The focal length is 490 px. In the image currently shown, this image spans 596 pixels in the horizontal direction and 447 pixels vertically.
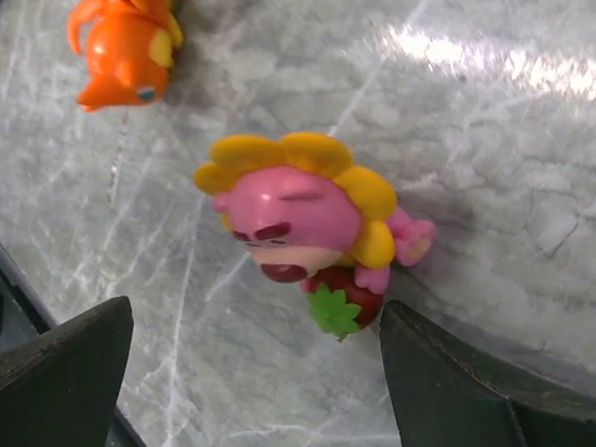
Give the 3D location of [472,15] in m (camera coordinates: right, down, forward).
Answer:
(0.048, -0.057, 0.141)

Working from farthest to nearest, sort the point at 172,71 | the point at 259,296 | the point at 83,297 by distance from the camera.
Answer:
the point at 83,297
the point at 172,71
the point at 259,296

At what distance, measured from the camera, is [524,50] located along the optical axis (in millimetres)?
132

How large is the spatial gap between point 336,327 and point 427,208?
45 millimetres

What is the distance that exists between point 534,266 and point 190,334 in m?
0.156

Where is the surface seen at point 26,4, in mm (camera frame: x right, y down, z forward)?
(-195, -158, 349)

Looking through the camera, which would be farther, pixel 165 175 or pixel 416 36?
pixel 165 175

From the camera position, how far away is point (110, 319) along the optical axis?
0.127 meters

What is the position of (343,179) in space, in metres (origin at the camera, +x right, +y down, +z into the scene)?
(0.011, -0.010, 0.119)

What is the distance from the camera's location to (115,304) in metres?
0.134

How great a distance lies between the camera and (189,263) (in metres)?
0.229

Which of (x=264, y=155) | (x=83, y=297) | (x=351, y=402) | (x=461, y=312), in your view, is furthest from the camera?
(x=83, y=297)

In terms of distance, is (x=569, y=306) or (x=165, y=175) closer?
(x=569, y=306)

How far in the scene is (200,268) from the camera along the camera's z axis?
0.223 m

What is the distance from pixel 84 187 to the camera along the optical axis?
299 millimetres

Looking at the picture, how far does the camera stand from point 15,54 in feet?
1.211

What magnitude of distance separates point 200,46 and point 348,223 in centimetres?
13.7

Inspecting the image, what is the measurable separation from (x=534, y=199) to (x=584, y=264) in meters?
0.020

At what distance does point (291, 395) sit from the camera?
0.188m

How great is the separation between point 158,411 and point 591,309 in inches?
8.24

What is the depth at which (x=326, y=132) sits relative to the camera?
175mm

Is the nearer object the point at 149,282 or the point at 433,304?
the point at 433,304
